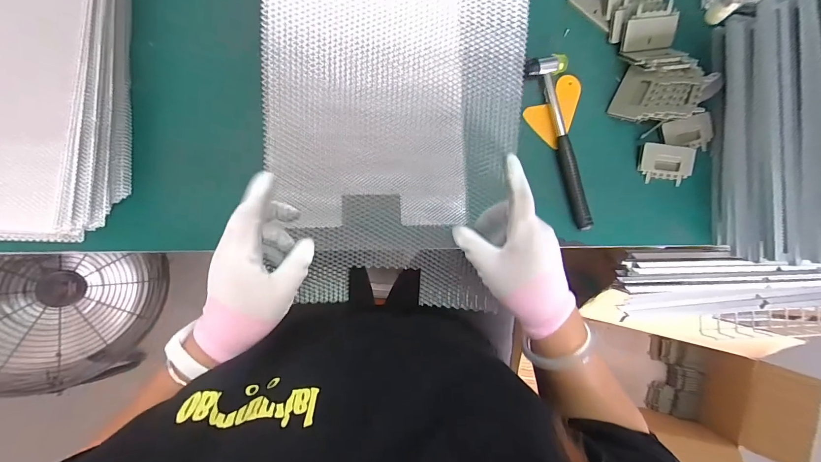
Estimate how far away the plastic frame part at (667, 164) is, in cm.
52.9
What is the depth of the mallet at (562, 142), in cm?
49.4
